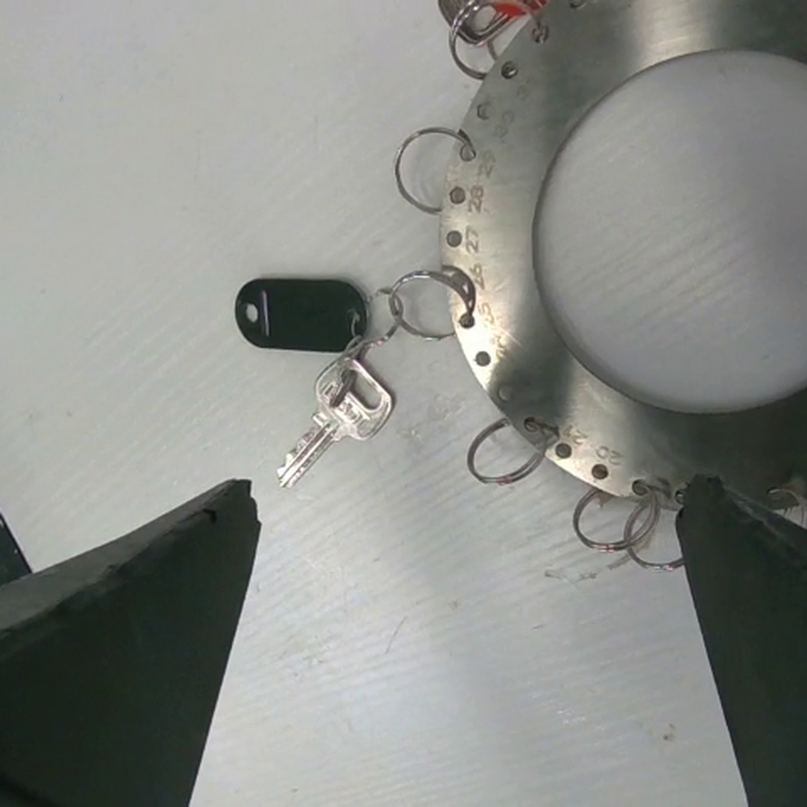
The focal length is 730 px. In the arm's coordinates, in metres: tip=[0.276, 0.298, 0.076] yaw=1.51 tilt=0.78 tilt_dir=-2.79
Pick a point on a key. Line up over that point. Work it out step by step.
Key: at (350, 419)
Spot straight below the gripper: (548, 438)
Gap right in the image ≈ -0.064 m
Gap up in the image ≈ 0.001 m
Image right, in the arm's axes = (cos(yaw), sin(yaw)) = (cos(1.51), sin(1.51)) = (0.061, 0.998)
Image up, in the arm's axes = (-sin(yaw), cos(yaw)) = (-0.998, 0.061)
Move = gap right × image right + gap up × image up = -0.064 × (0.061, 0.998) + 0.001 × (-0.998, 0.061) = (-0.005, -0.064) m
Goal = tip + move = (0.276, 0.298) + (-0.005, -0.064) = (0.271, 0.234) m
Length of the move = √((-0.005)² + (-0.064)²) = 0.064 m
Lined up already (within 0.02 m)? 0.064 ≥ 0.02, so no
